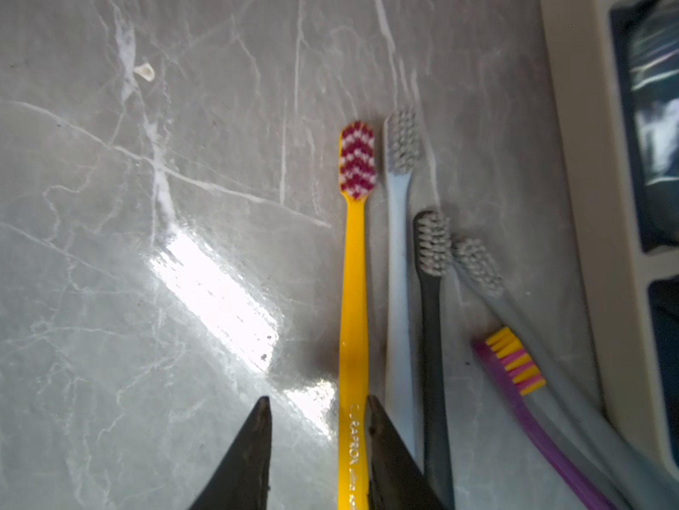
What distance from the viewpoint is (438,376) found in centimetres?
11.5

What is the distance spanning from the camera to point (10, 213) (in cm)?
10.9

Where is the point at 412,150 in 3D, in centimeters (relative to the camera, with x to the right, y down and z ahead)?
(2.7, -3.6, 10.8)

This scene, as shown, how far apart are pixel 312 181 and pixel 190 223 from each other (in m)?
0.052

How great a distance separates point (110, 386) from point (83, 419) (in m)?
0.020

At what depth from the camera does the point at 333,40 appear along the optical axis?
0.339 ft

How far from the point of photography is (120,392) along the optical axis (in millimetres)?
119

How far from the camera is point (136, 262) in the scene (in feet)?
0.369

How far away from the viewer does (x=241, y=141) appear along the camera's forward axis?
0.107 meters

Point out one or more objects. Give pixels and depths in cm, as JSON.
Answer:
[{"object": "yellow toothbrush", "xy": [354, 287], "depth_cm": 11.0}, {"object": "pale blue brush", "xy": [399, 309], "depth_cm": 11.5}]

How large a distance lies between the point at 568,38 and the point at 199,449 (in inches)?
7.86

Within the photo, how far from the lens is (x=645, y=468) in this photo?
122mm

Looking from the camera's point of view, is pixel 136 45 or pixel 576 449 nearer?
pixel 136 45

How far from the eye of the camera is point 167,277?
4.46 inches

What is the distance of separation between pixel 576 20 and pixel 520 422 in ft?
0.425

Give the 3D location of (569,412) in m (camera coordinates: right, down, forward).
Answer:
(0.090, 0.057, 0.121)
